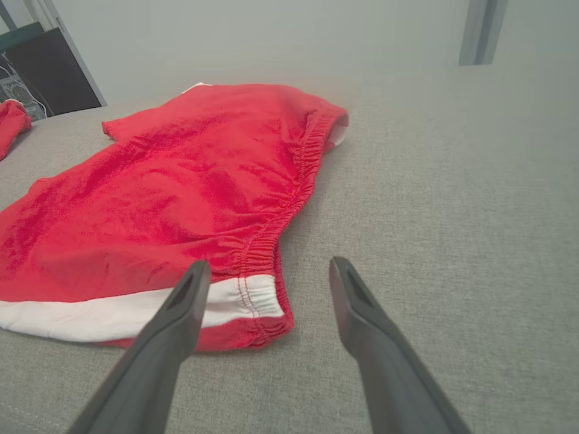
> I'm trying to figure out if point [64, 403] or the shorts at [169, 199] is closer to the camera. Which? Use a full sentence.
In the depth comparison of point [64, 403] and the shorts at [169, 199], the closer one is point [64, 403].
> How much farther into the scene does point [281, 31] lie than point [242, 208] in mm? Use a full sentence.
The extra depth of point [281, 31] over point [242, 208] is 452 millimeters.
> Depth check: which is nearer the camera, point [8, 280] or point [365, 99]? Use a full sentence.
Of point [8, 280] and point [365, 99], the shallower in depth is point [8, 280].
> Guess how far point [552, 260] is from the lens. Measure in mm. Use a full sentence.
The z-distance from the camera to point [552, 260] is 160 millimeters.
> Tell me the distance between the shorts at [169, 199] and point [64, 403]. Measure in mm. Use a full sentence.
A straight line from the shorts at [169, 199] to point [64, 403] would be 137 millimeters long.
